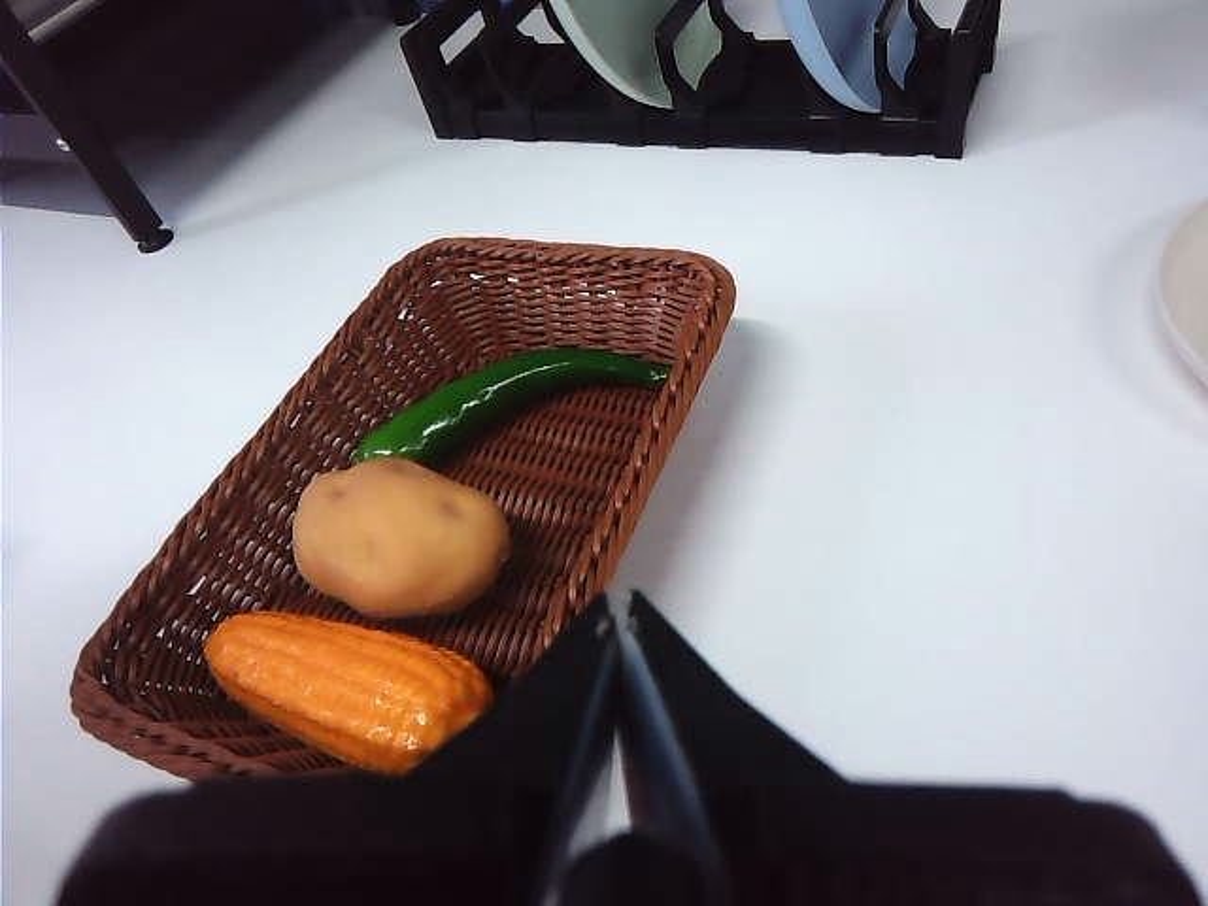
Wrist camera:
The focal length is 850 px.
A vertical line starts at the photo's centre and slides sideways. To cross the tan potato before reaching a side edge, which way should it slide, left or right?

left

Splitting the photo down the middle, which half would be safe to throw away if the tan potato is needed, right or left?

right

